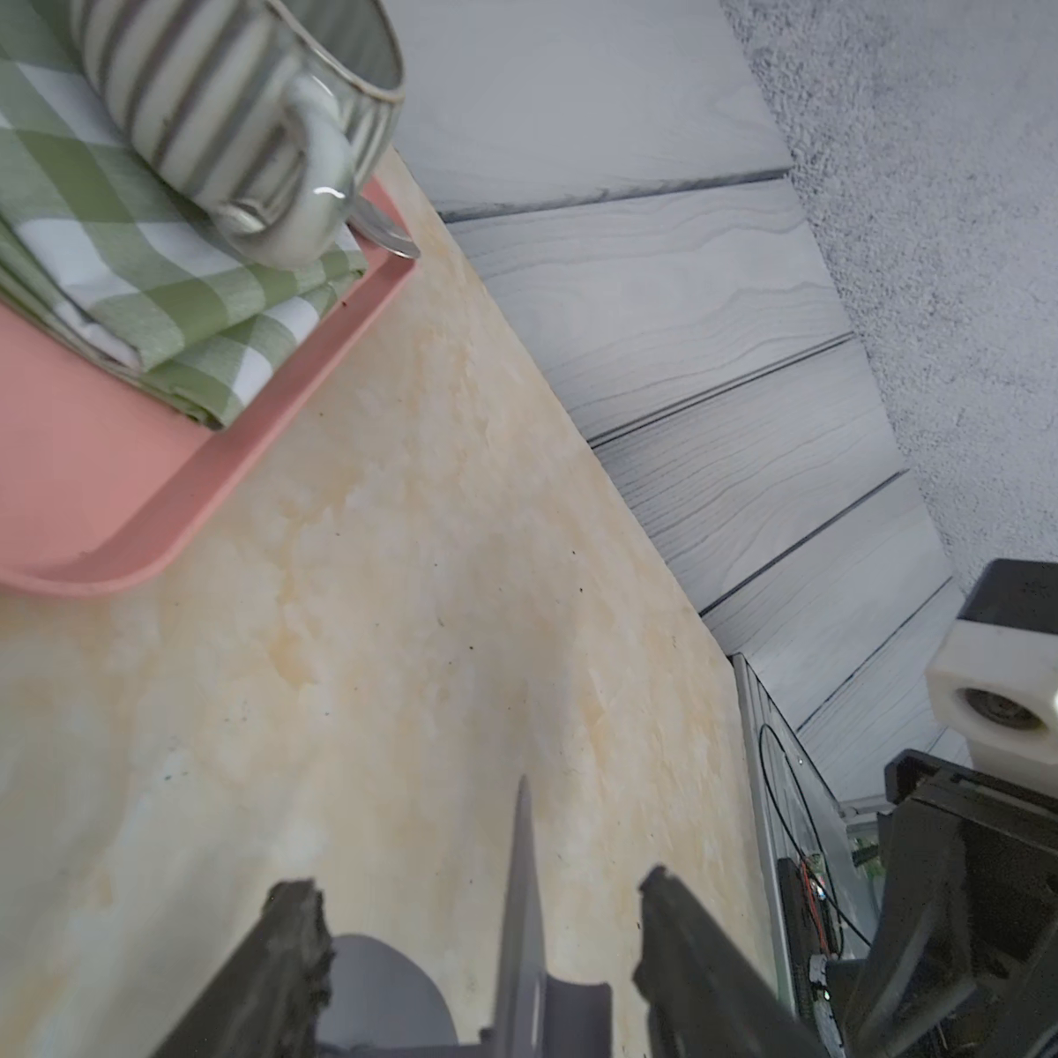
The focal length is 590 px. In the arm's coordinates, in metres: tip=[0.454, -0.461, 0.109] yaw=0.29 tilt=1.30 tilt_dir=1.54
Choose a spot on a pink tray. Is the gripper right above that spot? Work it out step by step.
Pink tray: at (3, 453)
Spot straight below the gripper: (194, 955)
Gap right in the image: about -0.082 m
Gap up in the image: about 0.085 m
Image right, in the arm's axes = (cos(yaw), sin(yaw)) = (cos(0.29), sin(0.29)) = (0.958, 0.286)
Image up, in the arm's axes = (-sin(yaw), cos(yaw)) = (-0.286, 0.958)
Move = gap right * image right + gap up * image up = -0.082 * (0.958, 0.286) + 0.085 * (-0.286, 0.958) = (-0.103, 0.058) m
Goal = tip + move = (0.454, -0.461) + (-0.103, 0.058) = (0.351, -0.403) m
Distance to move = sqrt((-0.103)^2 + 0.058^2) = 0.118 m
Lined up (within 0.02 m)? 0.118 >= 0.02, so no
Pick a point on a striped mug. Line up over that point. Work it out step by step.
Striped mug: at (250, 93)
Spot straight below the gripper: (194, 955)
Gap right in the image: about -0.081 m (measured parallel to the ground, though from here the point appears right of the landing spot)
Gap up in the image: about 0.180 m
Image right, in the arm's axes = (cos(yaw), sin(yaw)) = (cos(0.29), sin(0.29)) = (0.958, 0.286)
Image up, in the arm's axes = (-sin(yaw), cos(yaw)) = (-0.286, 0.958)
Move = gap right * image right + gap up * image up = -0.081 * (0.958, 0.286) + 0.180 * (-0.286, 0.958) = (-0.129, 0.149) m
Goal = tip + move = (0.454, -0.461) + (-0.129, 0.149) = (0.325, -0.312) m
Distance to move = sqrt((-0.129)^2 + 0.149^2) = 0.197 m
Lined up before moving (within 0.02 m)? 0.197 >= 0.02, so no
